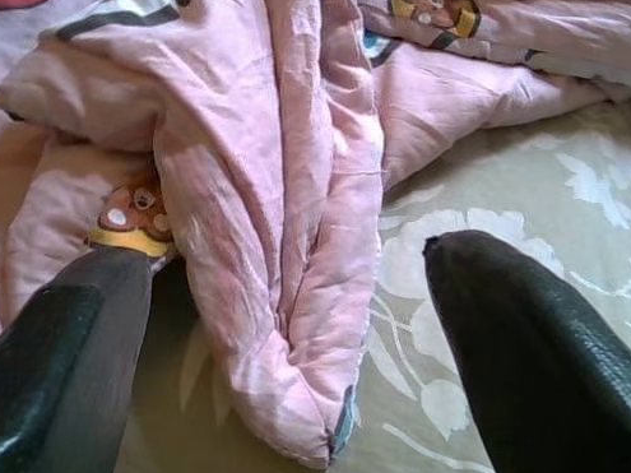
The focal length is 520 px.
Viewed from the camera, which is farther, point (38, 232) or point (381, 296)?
point (381, 296)

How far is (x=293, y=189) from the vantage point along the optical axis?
28.0 cm

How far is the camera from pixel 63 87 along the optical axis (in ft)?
0.863

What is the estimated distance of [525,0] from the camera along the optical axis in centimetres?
38.0

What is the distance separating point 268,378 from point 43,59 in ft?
0.686

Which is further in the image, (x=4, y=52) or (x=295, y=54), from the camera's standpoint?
(x=4, y=52)

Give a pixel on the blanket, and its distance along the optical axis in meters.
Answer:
(302, 181), 0.282 meters

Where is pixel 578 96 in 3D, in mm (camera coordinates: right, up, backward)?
(198, 106, -396)

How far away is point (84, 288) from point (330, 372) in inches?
8.24

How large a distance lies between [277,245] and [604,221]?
24.1 centimetres

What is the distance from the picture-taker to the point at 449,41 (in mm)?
381

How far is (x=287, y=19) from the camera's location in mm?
303

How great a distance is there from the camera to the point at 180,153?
0.247 m

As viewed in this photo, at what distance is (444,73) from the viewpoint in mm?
367

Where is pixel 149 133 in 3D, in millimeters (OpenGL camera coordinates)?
(-86, 53, -258)

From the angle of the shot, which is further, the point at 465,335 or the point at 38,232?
the point at 38,232

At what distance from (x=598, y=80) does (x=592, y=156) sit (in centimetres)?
5.9

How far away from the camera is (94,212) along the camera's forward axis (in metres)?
0.254

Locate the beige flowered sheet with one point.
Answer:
[546,219]
